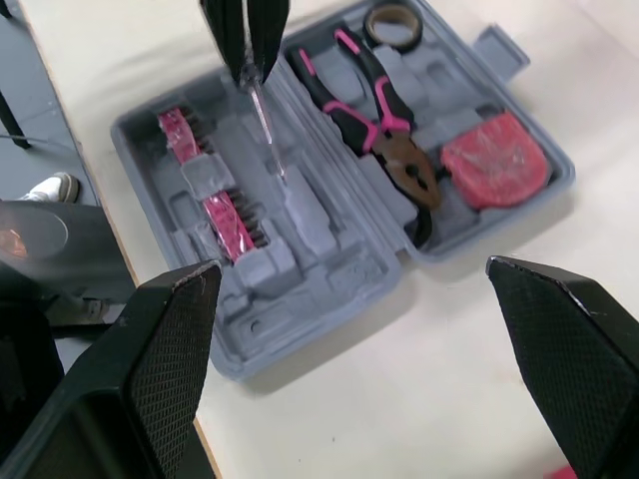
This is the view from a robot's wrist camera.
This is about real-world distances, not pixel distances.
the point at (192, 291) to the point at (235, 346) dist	15.1 centimeters
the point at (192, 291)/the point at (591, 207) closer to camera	the point at (192, 291)
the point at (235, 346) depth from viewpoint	22.3 centimeters
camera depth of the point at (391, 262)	22.5 centimeters
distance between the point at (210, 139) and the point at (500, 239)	20.5 centimeters
